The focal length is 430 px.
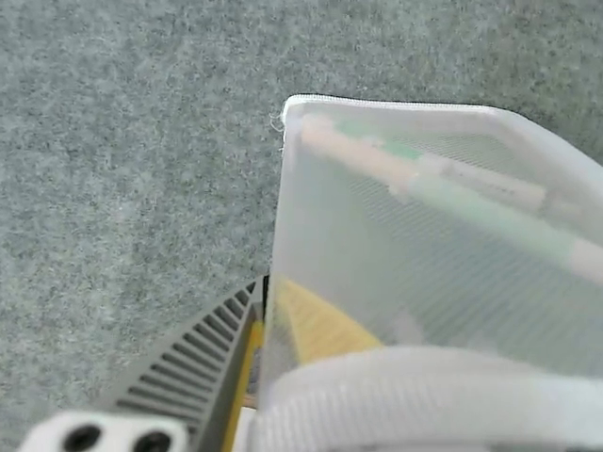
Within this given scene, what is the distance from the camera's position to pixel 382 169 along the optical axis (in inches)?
7.05

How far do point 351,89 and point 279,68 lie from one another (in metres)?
0.04

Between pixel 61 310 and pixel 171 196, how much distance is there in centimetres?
8.8

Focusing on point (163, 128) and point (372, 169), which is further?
point (163, 128)

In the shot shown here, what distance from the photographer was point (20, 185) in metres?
0.23

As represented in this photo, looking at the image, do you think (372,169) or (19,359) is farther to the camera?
(19,359)

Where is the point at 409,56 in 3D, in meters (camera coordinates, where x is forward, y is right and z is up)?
(0.241, 0.066, 0.092)

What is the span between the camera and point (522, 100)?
0.25 meters

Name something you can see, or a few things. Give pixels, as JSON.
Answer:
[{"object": "pouch", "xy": [424, 273]}, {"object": "green pen", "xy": [490, 212]}]

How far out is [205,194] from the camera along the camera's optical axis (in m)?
0.24

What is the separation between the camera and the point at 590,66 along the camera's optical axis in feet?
0.83

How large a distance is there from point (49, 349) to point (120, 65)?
16.2 cm

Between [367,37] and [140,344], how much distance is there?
0.21 metres

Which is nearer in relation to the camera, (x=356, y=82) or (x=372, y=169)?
(x=372, y=169)

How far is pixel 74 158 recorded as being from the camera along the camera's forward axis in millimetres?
233

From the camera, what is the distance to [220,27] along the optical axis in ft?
0.75

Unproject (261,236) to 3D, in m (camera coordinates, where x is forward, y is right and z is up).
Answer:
(0.247, -0.017, -0.010)

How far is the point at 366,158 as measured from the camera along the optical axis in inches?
7.09
